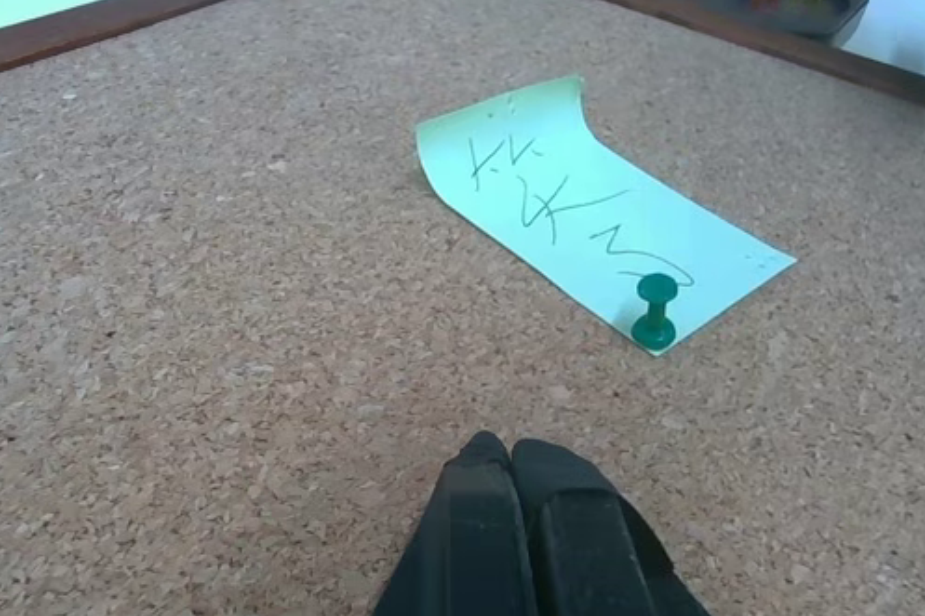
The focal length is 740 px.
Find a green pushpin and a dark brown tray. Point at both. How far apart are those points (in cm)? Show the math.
Green pushpin: at (656, 332), depth ≈ 13.4 cm
Dark brown tray: at (829, 21), depth ≈ 26.5 cm
Gap in the image plane ≈ 16.4 cm
Depth gap = 26.5 - 13.4 = 13.1 cm
Total distance = √(gap in the image plane² + depth gap²) = √(16.4² + 13.1²) = 21.0 cm
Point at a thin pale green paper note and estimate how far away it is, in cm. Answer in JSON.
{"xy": [518, 164], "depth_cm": 17.2}
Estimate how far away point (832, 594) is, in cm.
10.3
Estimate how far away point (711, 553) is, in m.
0.11
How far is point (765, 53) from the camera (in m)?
0.24
